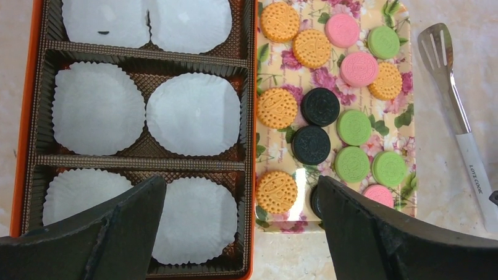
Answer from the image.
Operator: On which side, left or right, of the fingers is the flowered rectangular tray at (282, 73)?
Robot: right
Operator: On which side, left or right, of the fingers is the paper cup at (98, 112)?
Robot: left
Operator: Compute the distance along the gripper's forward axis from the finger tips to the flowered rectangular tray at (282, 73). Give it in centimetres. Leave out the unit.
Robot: 19.6
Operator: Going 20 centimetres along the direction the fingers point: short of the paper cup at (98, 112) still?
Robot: nope
